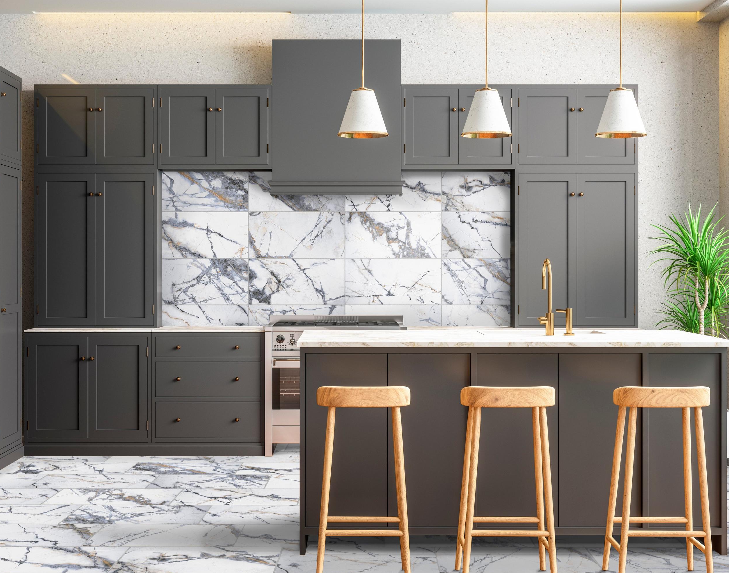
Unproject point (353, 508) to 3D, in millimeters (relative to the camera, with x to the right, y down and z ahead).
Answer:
(-53, 1041, 3156)

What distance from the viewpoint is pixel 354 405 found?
9.08 feet

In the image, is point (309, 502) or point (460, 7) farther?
point (460, 7)

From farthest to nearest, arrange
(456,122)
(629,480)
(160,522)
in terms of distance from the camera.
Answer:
(456,122)
(160,522)
(629,480)

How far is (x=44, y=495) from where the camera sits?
3.96 metres

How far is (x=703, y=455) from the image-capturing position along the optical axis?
9.46 ft

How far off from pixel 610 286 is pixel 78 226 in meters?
3.98

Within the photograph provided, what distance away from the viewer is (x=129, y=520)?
140 inches

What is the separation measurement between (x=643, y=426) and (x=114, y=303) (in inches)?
144

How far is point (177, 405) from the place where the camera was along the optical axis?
489cm

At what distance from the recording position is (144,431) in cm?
487

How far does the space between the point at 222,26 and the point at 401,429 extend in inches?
147

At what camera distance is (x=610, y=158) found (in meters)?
5.05

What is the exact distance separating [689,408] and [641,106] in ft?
10.4

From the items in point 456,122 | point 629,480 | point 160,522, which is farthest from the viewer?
point 456,122

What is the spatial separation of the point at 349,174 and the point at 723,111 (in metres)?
2.99

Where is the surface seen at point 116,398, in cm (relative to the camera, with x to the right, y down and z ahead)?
(-182, 82, 487)

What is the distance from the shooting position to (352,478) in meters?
3.16

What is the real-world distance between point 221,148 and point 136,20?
1.36m

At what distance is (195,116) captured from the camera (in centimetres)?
495

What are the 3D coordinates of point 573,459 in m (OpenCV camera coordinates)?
(0.98, 0.81, 3.18)

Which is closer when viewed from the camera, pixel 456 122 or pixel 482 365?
pixel 482 365

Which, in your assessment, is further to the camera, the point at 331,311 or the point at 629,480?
the point at 331,311
